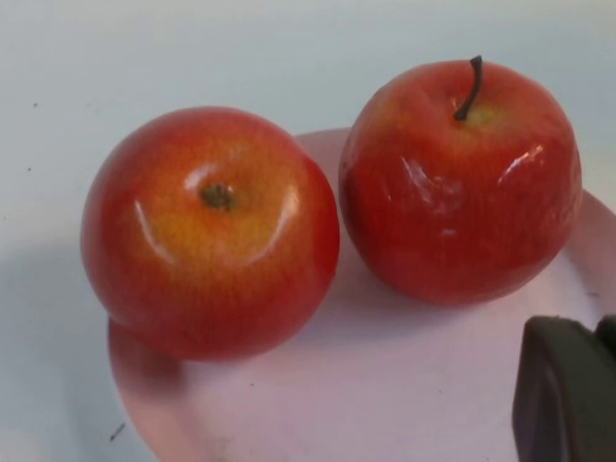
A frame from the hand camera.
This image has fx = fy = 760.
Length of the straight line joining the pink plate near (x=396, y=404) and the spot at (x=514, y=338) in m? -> Approx. 0.044 m.
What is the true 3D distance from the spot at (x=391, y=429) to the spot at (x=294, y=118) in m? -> Approx. 0.123 m.
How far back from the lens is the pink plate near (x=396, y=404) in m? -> Approx. 0.211 m.
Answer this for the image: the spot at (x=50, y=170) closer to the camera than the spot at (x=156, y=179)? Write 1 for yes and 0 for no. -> 0
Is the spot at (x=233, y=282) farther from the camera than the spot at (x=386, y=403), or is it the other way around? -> The spot at (x=386, y=403).
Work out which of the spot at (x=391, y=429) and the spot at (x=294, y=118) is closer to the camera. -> The spot at (x=391, y=429).
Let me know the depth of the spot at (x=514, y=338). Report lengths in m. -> Approx. 0.228 m.
